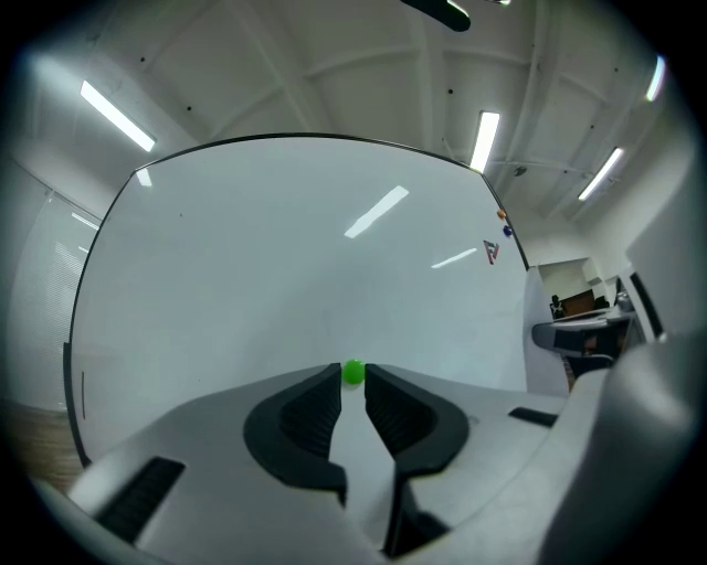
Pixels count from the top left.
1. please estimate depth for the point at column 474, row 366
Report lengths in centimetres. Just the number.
21.2
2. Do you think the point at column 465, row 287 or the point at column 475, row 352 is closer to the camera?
point at column 475, row 352
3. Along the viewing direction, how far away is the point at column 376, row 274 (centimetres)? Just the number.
23.5
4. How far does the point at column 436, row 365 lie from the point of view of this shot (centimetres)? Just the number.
20.5
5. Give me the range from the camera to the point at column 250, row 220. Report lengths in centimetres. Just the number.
23.2
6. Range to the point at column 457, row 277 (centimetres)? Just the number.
25.9
